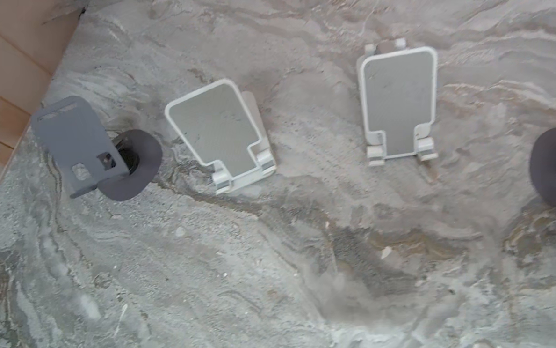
Quick one: the point at (25, 199) or the point at (131, 276), which is farther out from the camera?
the point at (25, 199)

The point at (262, 313) or the point at (263, 183): which one is farther away from the camera?
the point at (263, 183)

Give me the range from the camera to the point at (258, 55).
approx. 16 inches

For my depth test, please say which of the point at (169, 70) and the point at (80, 160) is the farther object.
the point at (169, 70)

